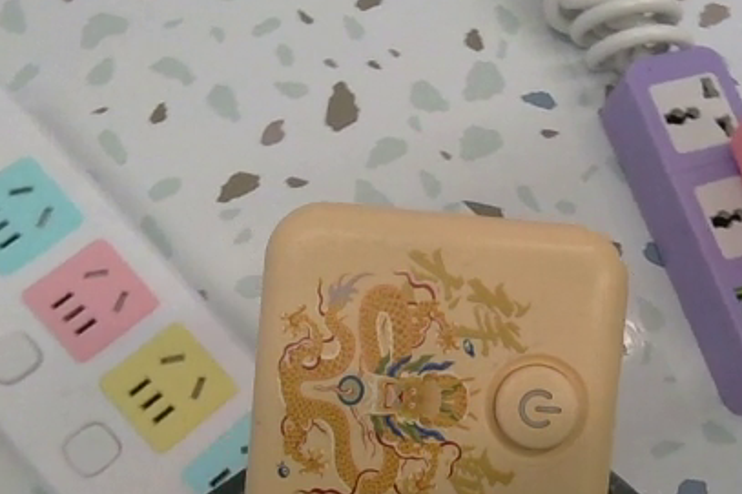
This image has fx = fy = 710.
(1) To keep the plug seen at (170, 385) from colliding with the white power strip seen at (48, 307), which sideways direction in the image should it not be moved, left or right?
Solution: left
(2) Split the photo with one vertical cut so the plug and the white power strip land in different parts: is the white power strip in the right or left part?
Solution: left
(3) Ranking the objects by how close they appear to the image's bottom edge, closest first, does the white power strip rank above the plug?
Solution: no
(4) Rotate this image 180 degrees: would the white power strip then appear higher than the plug?
Solution: no
